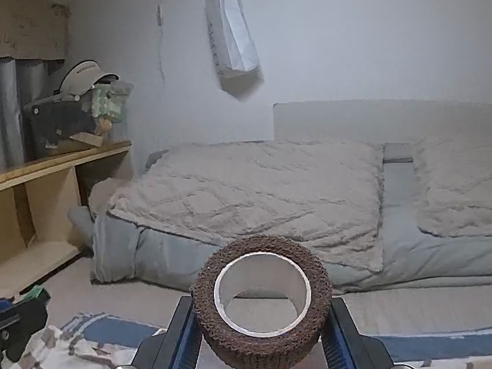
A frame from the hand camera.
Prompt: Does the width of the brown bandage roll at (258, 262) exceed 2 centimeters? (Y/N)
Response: Y.

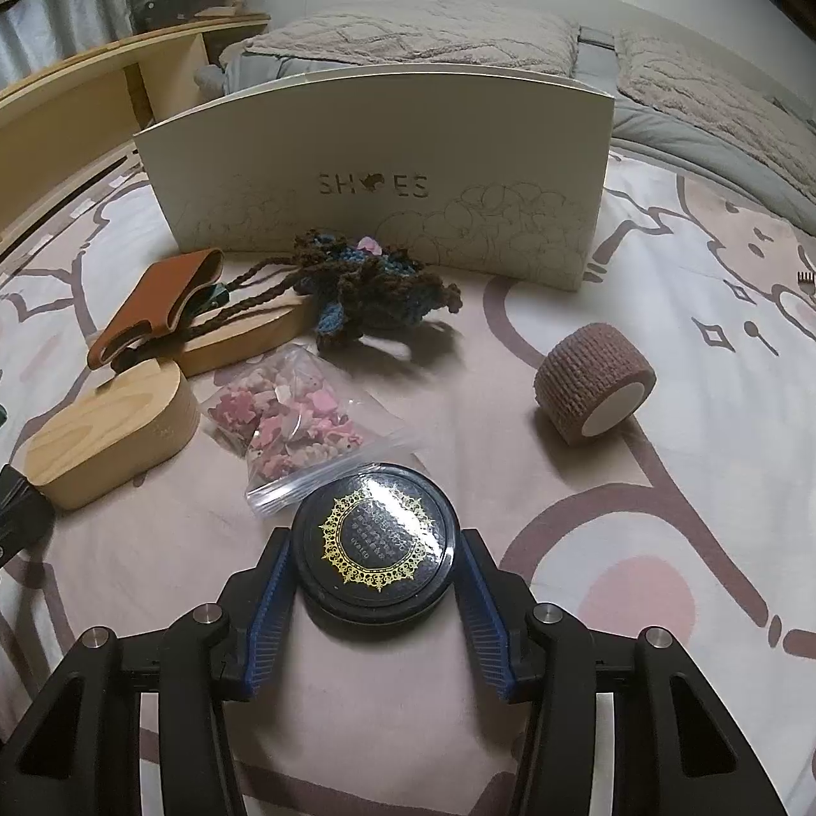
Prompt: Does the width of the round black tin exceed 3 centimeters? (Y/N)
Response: Y.

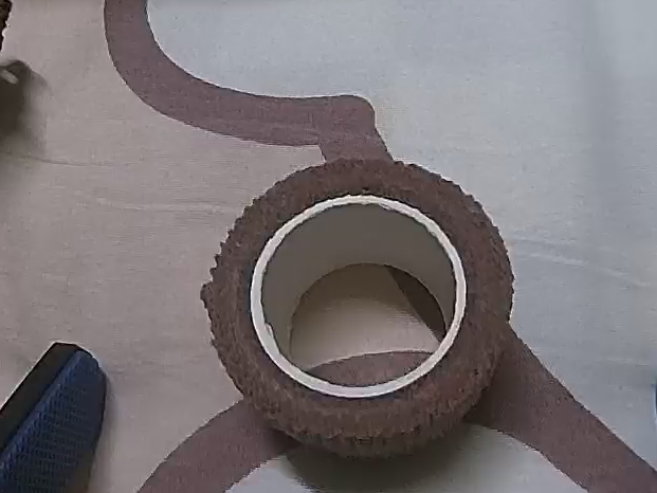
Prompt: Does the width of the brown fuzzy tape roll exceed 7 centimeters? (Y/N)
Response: N.

